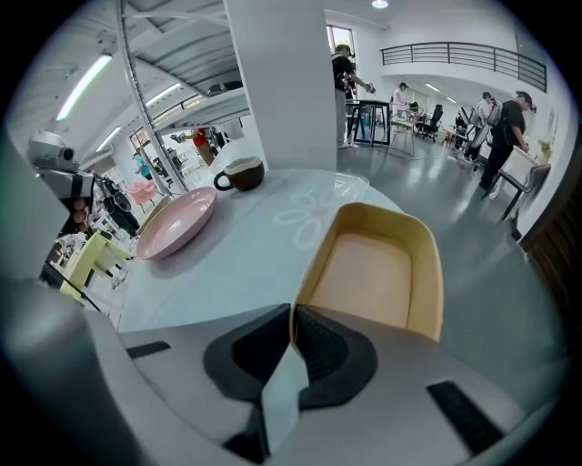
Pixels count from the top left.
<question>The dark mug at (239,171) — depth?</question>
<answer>The estimated depth of the dark mug at (239,171) from the camera is 29.7 cm.</answer>
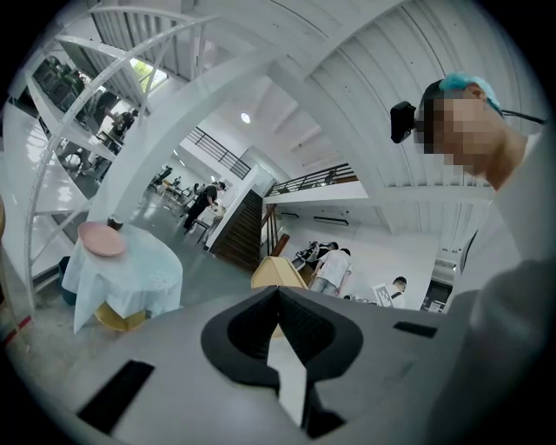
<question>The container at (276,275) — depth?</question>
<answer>The estimated depth of the container at (276,275) from the camera is 24.0 cm.</answer>
